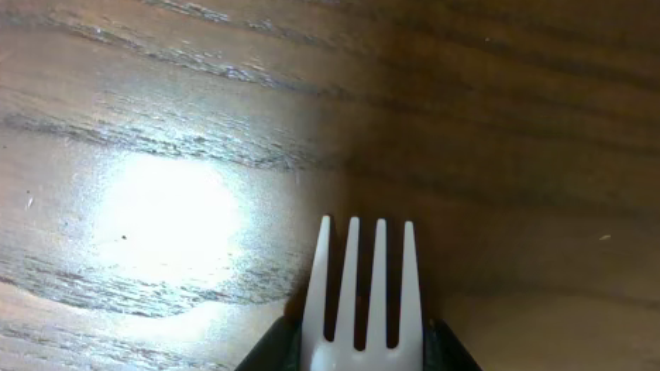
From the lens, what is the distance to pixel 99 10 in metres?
0.078

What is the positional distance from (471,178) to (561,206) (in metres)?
0.018

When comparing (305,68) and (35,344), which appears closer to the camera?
(305,68)

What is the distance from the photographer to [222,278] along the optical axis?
96mm

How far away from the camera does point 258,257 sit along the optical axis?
0.093 m

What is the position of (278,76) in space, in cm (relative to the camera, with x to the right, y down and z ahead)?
(-0.9, -1.9, 7.9)

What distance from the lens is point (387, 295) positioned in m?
0.089

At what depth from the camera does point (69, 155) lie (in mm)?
89

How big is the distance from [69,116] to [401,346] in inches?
2.94

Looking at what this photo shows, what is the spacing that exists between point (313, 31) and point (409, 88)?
1.9 centimetres

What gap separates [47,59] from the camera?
82 millimetres

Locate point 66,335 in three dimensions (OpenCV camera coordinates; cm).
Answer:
(-5.9, 3.4, 10.5)

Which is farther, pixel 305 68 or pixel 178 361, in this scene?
pixel 178 361

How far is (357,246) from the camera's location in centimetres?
8.8

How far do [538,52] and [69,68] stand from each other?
0.080 meters

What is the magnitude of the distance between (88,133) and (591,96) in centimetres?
9.0

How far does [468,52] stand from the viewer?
74mm

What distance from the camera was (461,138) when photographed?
0.080 meters

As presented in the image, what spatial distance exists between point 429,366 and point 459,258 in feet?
0.069

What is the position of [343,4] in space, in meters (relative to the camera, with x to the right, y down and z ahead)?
(0.002, -0.029, 0.074)
